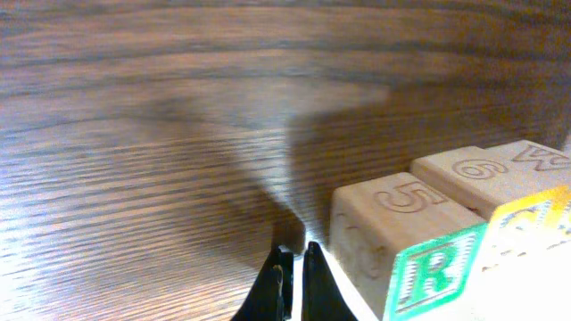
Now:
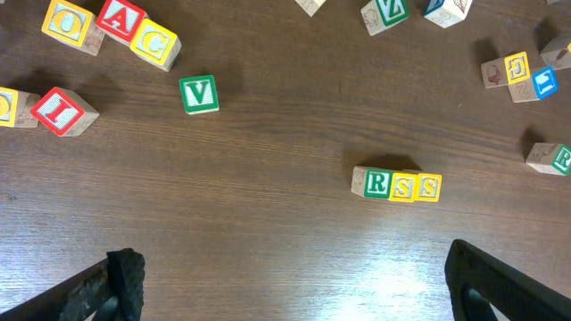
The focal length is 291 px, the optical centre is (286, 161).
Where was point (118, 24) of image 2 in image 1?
out of view
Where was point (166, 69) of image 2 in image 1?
out of view
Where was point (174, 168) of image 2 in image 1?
out of view
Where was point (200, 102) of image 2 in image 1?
out of view
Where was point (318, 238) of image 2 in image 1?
out of view
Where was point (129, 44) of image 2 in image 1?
out of view
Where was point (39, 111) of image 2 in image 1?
out of view
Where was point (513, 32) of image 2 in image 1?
out of view
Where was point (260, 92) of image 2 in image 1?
out of view
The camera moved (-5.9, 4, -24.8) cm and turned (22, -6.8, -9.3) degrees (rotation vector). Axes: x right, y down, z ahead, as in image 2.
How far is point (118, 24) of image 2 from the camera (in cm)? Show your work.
Match in image 1: out of view, so can't triangulate
Estimated depth ≈ 23.9 cm
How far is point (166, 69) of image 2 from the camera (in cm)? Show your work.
Match in image 1: out of view, so can't triangulate
Estimated depth ≈ 26.6 cm
